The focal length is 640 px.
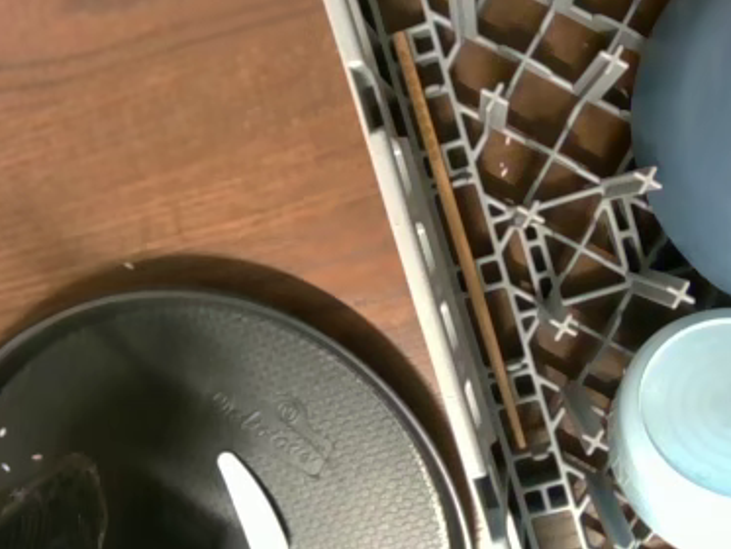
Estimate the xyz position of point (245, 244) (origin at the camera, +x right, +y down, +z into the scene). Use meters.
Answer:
(-0.072, -0.019, 0.396)

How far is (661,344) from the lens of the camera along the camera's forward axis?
0.923ft

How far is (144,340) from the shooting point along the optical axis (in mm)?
408

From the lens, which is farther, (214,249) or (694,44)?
(214,249)

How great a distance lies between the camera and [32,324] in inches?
16.14

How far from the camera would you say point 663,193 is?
0.920 ft

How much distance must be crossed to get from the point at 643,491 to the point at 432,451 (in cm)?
13.0

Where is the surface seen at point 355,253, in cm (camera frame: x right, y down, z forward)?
(-0.5, -1.2, 38.4)

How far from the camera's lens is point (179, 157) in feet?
1.313

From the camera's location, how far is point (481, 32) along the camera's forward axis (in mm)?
356

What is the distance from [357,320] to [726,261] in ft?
0.674

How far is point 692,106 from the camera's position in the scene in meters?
0.258

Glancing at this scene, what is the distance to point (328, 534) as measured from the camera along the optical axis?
39.4 centimetres

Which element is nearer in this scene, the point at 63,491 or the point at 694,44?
the point at 63,491

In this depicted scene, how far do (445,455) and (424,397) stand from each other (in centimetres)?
3.7

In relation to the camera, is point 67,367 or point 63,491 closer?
point 63,491

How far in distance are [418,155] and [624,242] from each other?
12.3 cm
